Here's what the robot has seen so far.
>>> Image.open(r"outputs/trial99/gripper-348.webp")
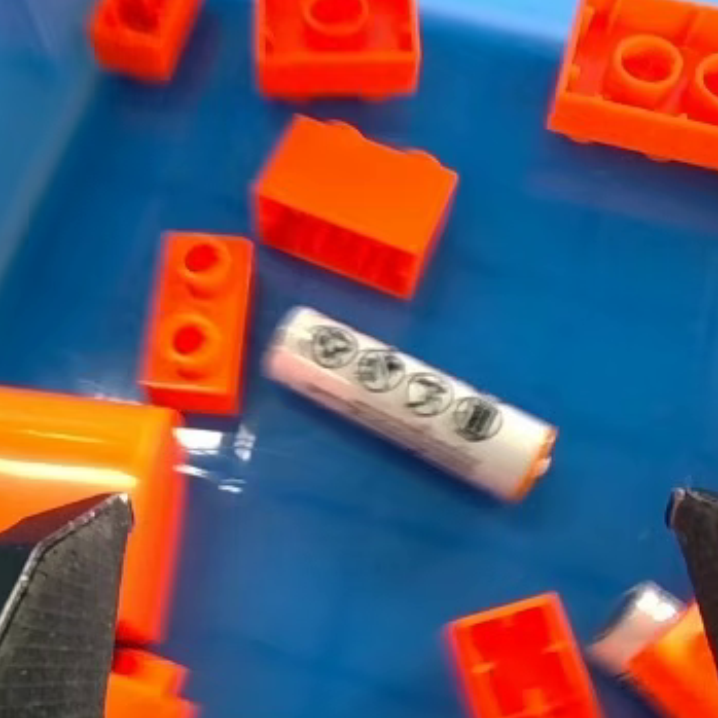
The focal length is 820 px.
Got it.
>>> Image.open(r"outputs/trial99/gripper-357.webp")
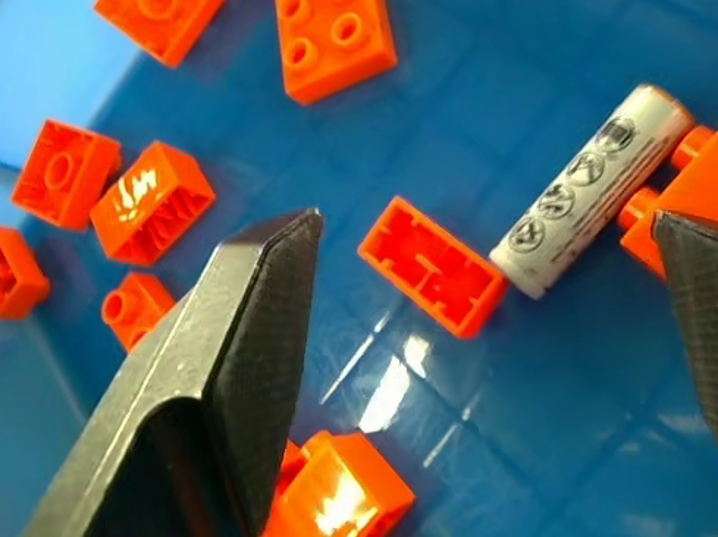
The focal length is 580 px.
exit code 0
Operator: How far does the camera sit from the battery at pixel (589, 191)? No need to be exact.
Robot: approx. 12 centimeters
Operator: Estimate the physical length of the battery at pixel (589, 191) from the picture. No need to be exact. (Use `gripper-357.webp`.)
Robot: approx. 5 centimeters
